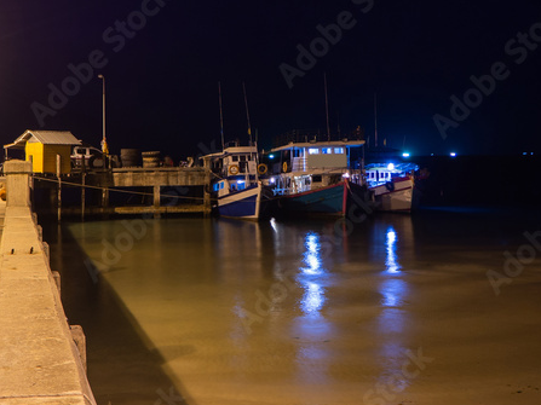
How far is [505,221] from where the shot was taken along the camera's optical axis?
50060 mm

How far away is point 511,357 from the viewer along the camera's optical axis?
591 inches

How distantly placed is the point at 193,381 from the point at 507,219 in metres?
42.0

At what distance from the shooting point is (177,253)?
30.9m

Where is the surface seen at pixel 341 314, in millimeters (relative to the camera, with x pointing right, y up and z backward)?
(1610, -2547, -18979)

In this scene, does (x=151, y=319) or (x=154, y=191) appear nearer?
(x=151, y=319)

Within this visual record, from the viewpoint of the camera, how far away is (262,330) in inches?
673

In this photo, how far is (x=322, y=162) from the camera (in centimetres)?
4925

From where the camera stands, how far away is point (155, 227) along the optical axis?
41.7 m

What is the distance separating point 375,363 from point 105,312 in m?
7.37

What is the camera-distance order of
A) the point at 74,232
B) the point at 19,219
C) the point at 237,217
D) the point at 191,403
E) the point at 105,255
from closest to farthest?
1. the point at 191,403
2. the point at 19,219
3. the point at 105,255
4. the point at 74,232
5. the point at 237,217

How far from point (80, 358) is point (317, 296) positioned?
15.1 m

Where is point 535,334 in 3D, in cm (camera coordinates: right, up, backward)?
(533, -261, -1703)

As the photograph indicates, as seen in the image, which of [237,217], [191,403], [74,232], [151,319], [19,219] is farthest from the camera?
[237,217]

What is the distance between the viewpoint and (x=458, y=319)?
18.5 m

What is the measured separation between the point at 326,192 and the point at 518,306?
27.0 metres

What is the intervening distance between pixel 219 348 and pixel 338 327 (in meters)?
3.15

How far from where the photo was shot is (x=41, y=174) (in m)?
49.1

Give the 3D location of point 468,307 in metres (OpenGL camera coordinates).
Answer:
(4.72, -2.47, -19.99)

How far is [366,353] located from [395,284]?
901 centimetres

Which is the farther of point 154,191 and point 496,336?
point 154,191

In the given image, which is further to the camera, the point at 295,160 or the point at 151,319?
the point at 295,160

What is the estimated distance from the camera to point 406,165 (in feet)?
234
